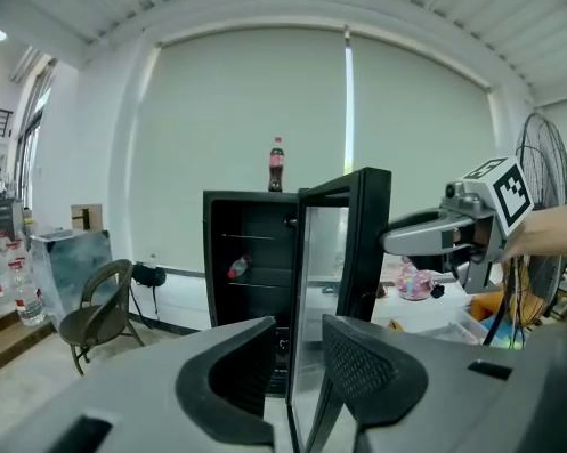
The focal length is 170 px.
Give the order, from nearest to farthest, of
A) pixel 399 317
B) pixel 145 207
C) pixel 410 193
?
pixel 399 317, pixel 410 193, pixel 145 207

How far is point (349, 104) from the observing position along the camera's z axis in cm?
104.7

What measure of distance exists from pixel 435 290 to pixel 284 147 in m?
1.555

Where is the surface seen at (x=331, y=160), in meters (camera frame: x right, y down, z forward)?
(0.325, -0.458, 1.120)

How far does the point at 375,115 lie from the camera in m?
1.041

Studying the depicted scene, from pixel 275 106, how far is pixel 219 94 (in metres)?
0.451

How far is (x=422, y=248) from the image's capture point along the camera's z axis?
144 millimetres

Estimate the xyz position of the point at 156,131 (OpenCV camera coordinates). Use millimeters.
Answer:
(-1041, -776, 1152)

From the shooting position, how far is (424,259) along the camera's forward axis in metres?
0.196

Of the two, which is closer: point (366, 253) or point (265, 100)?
point (366, 253)

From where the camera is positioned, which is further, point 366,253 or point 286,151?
point 286,151

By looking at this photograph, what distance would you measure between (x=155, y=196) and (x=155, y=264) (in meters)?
0.531

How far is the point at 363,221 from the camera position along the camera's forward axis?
17.1cm

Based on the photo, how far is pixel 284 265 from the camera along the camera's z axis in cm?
94.2

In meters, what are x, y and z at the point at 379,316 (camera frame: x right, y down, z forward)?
(0.644, 0.613, 0.988)

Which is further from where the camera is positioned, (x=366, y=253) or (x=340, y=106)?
(x=340, y=106)

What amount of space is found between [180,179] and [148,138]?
0.513m

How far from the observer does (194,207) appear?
121.6 cm

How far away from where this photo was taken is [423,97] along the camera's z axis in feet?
3.212

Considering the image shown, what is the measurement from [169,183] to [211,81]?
861mm

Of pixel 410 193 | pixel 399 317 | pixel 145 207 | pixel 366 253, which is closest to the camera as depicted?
pixel 366 253

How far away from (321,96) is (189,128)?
99.5 cm

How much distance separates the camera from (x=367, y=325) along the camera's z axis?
8.7 centimetres
